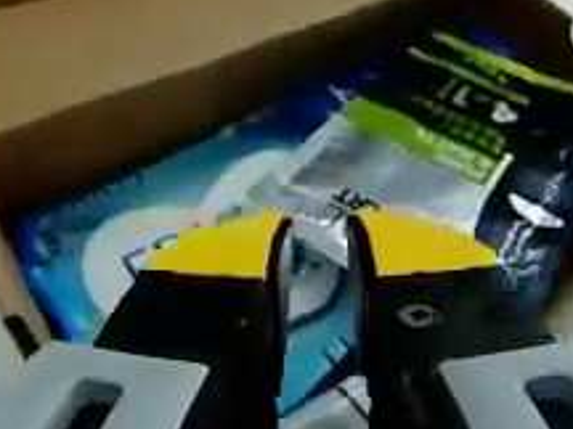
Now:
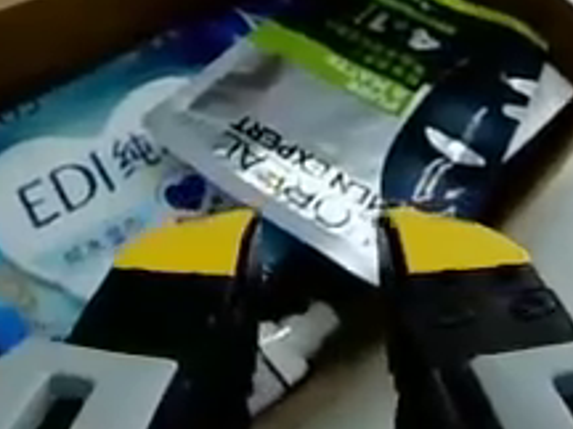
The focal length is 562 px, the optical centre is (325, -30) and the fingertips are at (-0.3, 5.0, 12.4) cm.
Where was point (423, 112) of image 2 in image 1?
[506, 180]
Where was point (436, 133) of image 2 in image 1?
[518, 199]
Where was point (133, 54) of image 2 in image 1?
[231, 128]
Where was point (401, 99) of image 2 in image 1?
[487, 168]
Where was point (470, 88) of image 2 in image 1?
[547, 156]
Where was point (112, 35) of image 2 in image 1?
[211, 111]
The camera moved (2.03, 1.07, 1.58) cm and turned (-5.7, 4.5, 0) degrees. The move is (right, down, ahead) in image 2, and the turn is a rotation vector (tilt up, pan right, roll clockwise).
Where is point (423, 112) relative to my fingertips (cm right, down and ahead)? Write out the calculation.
Match in image 1: (506, 180)
Lens distortion: too large to triangulate
Depth by eye ≈ 21.4 cm
Right of the camera ≈ 3.8 cm
Down from the camera ≈ 5.6 cm
Offset = (right, down, depth) - fingertips = (3.8, 5.6, 21.4) - (-0.3, 5.0, 12.4) = (4.1, 0.6, 9.0) cm
Would closing now pinch that exact spot? no
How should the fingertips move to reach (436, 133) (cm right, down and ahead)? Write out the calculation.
Match in image 1: (518, 199)
Lens distortion: too large to triangulate
Depth by eye ≈ 20.6 cm
Right of the camera ≈ 4.2 cm
Down from the camera ≈ 6.3 cm
Offset = (right, down, depth) - fingertips = (4.2, 6.3, 20.6) - (-0.3, 5.0, 12.4) = (4.5, 1.3, 8.2) cm
Would closing now pinch that exact spot? no
